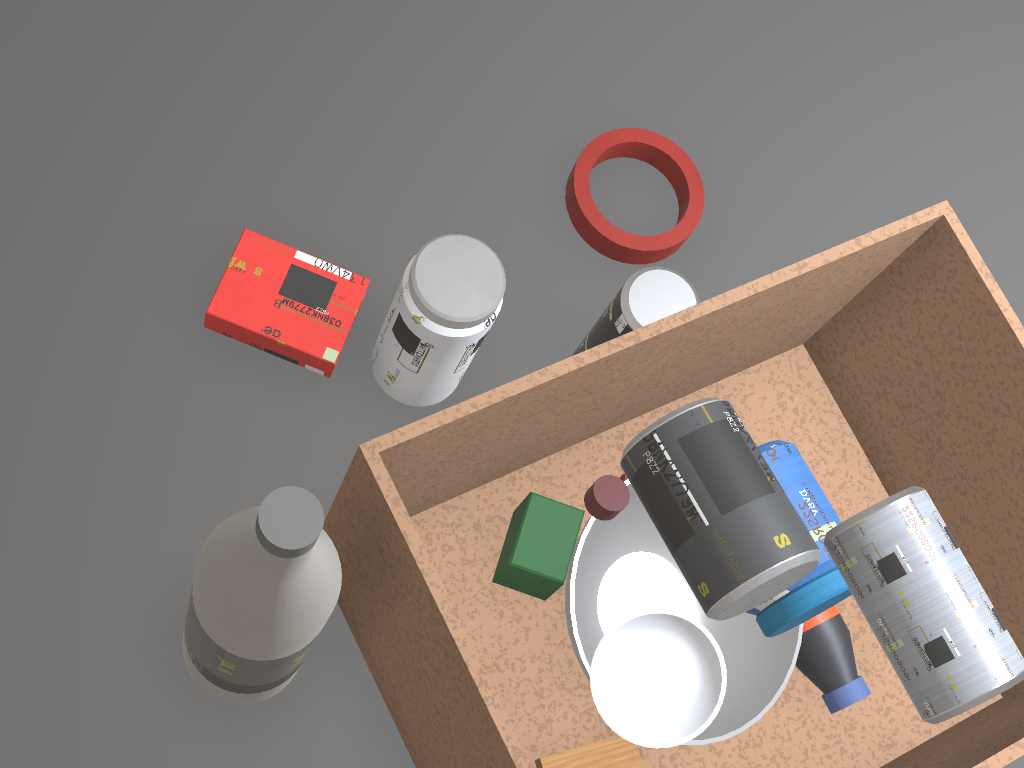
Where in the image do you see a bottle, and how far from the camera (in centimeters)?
(260, 597), 78.5 centimeters

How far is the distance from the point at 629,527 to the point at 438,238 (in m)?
0.235

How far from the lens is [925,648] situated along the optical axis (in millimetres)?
875

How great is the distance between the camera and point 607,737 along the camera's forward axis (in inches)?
40.48

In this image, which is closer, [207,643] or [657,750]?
[207,643]

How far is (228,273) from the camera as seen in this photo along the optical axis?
105.2 cm

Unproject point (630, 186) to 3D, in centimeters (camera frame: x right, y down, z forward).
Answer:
(8.8, -14.7, 117.8)

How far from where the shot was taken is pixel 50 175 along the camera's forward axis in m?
1.077

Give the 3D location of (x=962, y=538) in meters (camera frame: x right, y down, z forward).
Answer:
(0.305, 0.105, 1.074)

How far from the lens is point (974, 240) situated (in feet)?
4.044

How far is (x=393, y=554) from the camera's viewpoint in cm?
84.9

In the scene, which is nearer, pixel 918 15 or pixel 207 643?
pixel 207 643

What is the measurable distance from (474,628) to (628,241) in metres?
0.300

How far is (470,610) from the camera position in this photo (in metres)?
1.036

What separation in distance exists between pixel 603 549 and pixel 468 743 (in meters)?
0.213

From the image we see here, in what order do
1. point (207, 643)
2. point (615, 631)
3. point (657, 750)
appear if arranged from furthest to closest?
point (657, 750), point (615, 631), point (207, 643)

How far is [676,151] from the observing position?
1169mm

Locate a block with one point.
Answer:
(538, 546)

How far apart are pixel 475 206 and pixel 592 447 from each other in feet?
0.644
